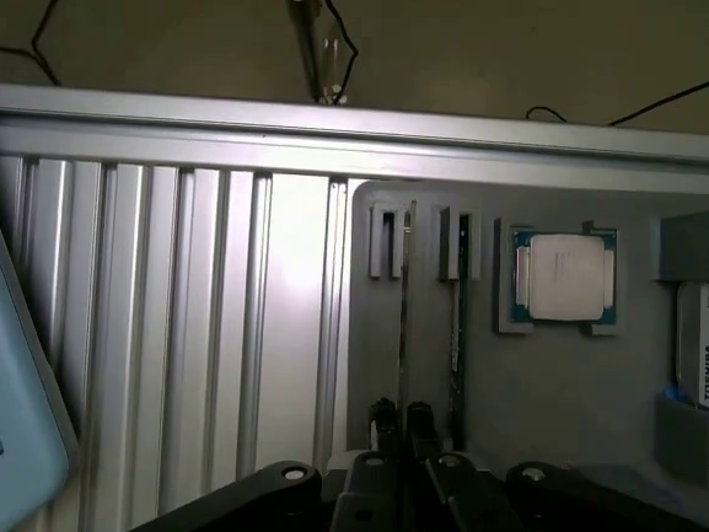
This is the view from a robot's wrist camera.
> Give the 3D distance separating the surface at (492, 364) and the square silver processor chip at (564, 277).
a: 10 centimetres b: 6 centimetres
b: 6 centimetres
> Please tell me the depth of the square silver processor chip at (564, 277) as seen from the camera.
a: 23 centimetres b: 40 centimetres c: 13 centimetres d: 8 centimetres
a: 23 centimetres
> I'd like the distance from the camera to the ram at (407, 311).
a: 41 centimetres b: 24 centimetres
b: 24 centimetres
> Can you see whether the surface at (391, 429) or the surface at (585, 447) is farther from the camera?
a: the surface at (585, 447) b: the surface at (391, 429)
a: the surface at (585, 447)
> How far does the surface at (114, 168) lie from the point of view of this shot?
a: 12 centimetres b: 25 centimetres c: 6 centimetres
b: 25 centimetres
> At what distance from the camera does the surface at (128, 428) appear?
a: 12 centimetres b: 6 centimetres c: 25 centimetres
c: 25 centimetres
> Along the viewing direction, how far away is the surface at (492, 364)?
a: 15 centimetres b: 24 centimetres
b: 24 centimetres
